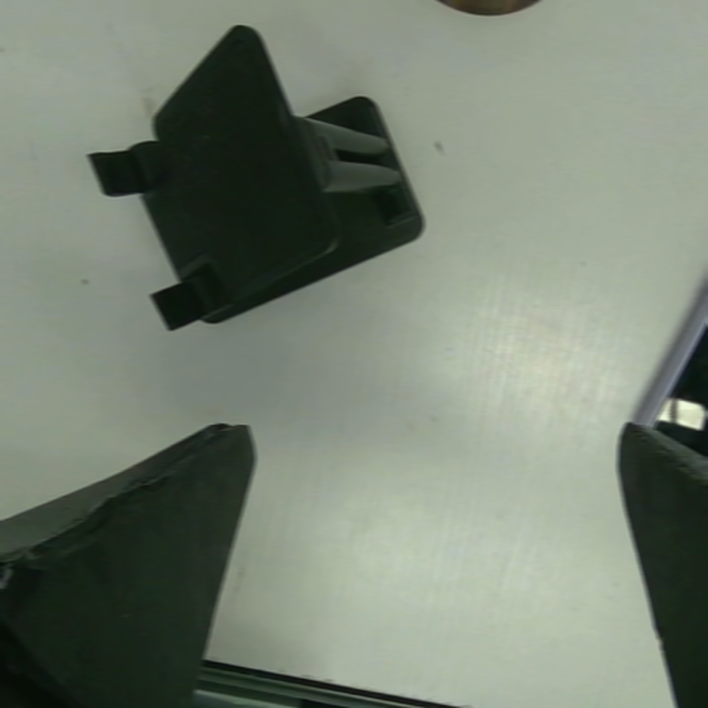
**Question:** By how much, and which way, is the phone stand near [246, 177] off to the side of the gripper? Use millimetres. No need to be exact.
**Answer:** 59 to the left

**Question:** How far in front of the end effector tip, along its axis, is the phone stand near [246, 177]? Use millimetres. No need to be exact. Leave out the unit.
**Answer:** 90

